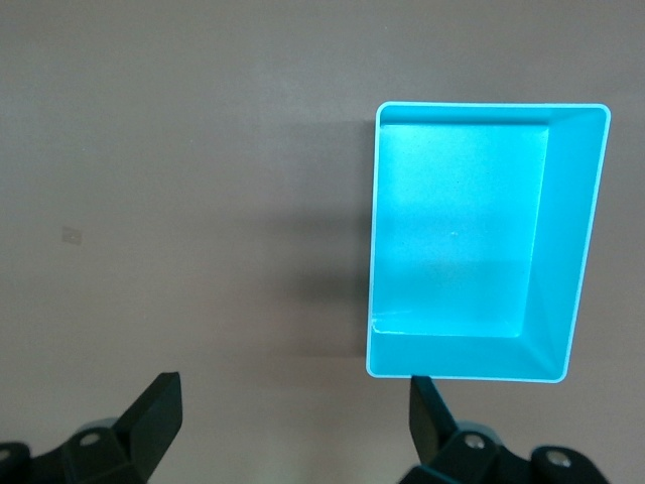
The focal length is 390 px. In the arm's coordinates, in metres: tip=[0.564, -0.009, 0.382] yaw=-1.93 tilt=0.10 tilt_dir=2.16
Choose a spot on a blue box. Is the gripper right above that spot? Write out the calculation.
Blue box: at (487, 187)
Spot straight below the gripper: (329, 233)
Offset right in the image ≈ 0.210 m
Offset up in the image ≈ 0.062 m
Image right, in the arm's axes = (cos(yaw), sin(yaw)) = (cos(-1.93), sin(-1.93)) = (-0.352, -0.936)
Image up, in the arm's axes = (-sin(yaw), cos(yaw)) = (0.936, -0.352)
Move = offset right · image right + offset up · image up = 0.210 · (-0.352, -0.936) + 0.062 · (0.936, -0.352) = (-0.016, -0.218) m
New position = tip + move = (0.564, -0.009) + (-0.016, -0.218) = (0.548, -0.227) m
Length of the move = √((-0.016)² + (-0.218)²) = 0.219 m
Lined up (within 0.02 m)? 0.219 ≥ 0.02, so no
